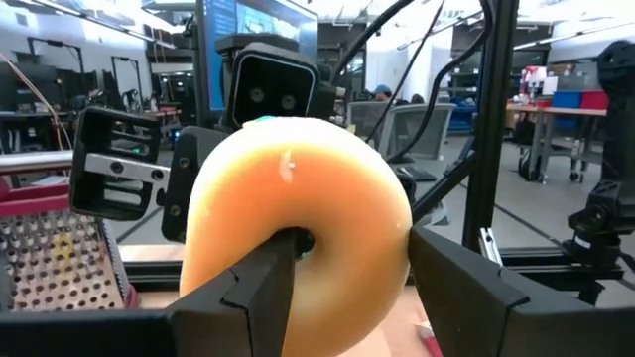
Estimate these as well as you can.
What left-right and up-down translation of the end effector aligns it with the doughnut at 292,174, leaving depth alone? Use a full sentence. To aim the arm at the doughnut at 292,174, jog it 18 millimetres to the left and 27 millimetres up.
